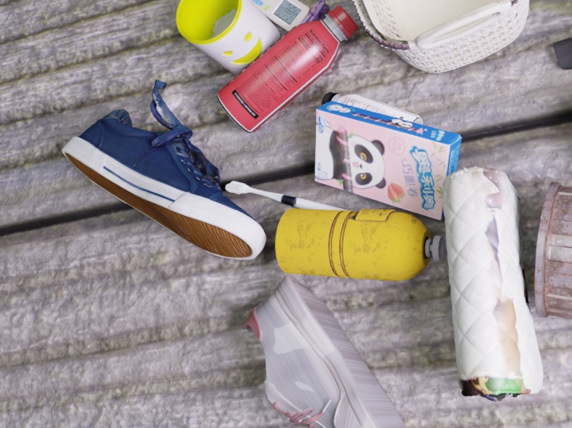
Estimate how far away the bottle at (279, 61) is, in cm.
80.2
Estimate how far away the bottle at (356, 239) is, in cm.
70.8
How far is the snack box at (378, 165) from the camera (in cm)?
72.4
